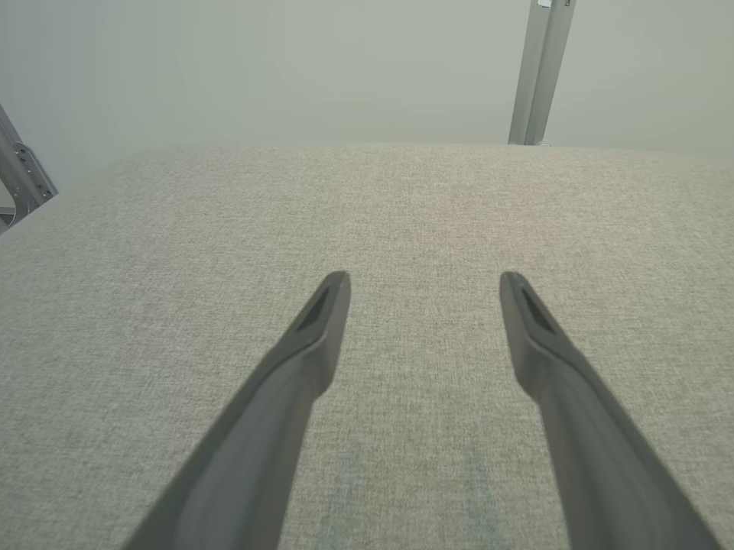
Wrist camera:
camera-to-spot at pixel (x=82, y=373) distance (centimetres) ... 19.8
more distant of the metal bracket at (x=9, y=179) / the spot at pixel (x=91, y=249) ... metal bracket at (x=9, y=179)
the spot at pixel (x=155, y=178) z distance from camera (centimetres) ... 36.2
